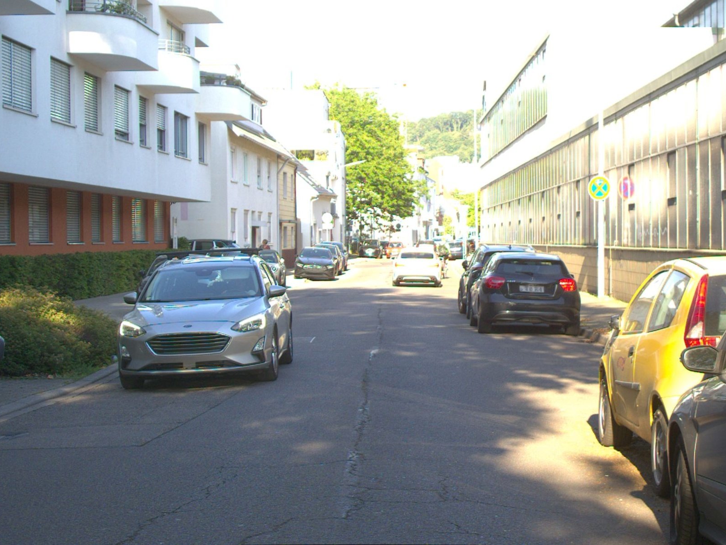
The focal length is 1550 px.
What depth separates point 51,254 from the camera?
4146 centimetres

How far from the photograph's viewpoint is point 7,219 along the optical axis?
37952mm

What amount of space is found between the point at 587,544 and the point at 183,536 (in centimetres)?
216

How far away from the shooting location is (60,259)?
39485mm

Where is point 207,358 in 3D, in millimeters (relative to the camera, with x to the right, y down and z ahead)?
(-1747, 957, 17478)

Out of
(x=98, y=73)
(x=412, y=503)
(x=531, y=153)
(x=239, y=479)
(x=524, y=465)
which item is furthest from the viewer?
(x=531, y=153)

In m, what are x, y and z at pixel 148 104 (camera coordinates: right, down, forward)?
(-6.47, -5.01, 46.72)

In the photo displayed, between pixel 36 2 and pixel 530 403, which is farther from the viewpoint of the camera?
pixel 36 2

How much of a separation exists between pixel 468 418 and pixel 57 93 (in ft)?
80.7

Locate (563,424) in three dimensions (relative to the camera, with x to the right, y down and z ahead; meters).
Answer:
(1.78, 1.34, 13.83)

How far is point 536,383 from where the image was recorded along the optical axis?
58.1 ft

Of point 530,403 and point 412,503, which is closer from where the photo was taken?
point 412,503

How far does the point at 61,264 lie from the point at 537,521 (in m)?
32.2

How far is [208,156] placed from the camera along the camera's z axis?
56889 millimetres

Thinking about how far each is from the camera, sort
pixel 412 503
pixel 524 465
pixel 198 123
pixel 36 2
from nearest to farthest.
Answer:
1. pixel 412 503
2. pixel 524 465
3. pixel 36 2
4. pixel 198 123

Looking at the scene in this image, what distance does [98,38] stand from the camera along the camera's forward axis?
128 feet

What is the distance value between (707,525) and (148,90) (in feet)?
133

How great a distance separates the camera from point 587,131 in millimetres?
45993

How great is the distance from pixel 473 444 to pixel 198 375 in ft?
19.1

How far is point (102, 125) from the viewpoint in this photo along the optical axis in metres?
41.7

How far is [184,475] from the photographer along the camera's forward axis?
10756mm

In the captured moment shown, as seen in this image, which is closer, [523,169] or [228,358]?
[228,358]

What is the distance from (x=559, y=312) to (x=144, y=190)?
22.7 meters
